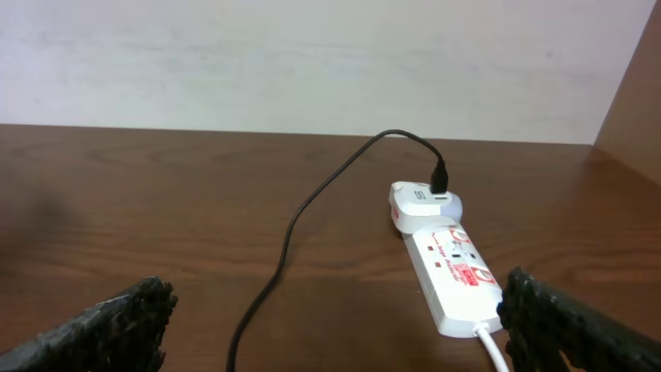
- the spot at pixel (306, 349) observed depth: 25.7 cm
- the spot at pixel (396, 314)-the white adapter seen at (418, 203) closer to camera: the spot at pixel (396, 314)
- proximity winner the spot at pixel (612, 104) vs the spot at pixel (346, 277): the spot at pixel (346, 277)
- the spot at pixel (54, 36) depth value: 51.6 cm
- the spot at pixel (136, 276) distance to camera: 31.2 cm
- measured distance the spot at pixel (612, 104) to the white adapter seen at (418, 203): 53.8 cm
